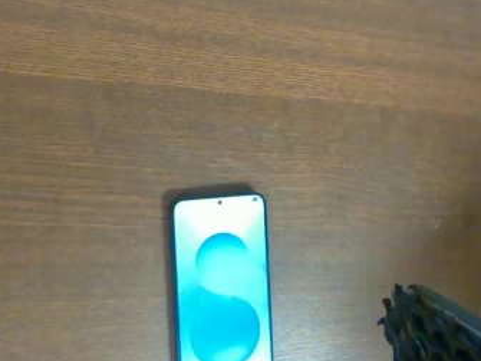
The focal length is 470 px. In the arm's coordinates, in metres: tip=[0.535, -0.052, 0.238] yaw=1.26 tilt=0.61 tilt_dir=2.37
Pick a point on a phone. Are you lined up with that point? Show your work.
Phone: pixel (218, 223)
Where the gripper would land if it went straight down: (78, 214)
Gap right in the image ≈ 0.102 m
Gap up in the image ≈ -0.007 m
Image right, in the arm's axes = (cos(yaw), sin(yaw)) = (cos(1.26), sin(1.26)) = (0.306, 0.952)
Image up, in the arm's axes = (-sin(yaw), cos(yaw)) = (-0.952, 0.306)
Move = gap right × image right + gap up × image up = 0.102 × (0.306, 0.952) + (-0.007) × (-0.952, 0.306) = (0.038, 0.095) m
Target = tip + move = (0.535, -0.052) + (0.038, 0.095) = (0.573, 0.043) m
Distance to move = √(0.038² + 0.095²) = 0.102 m
Lined up (within 0.02 m)? 0.102 ≥ 0.02, so no
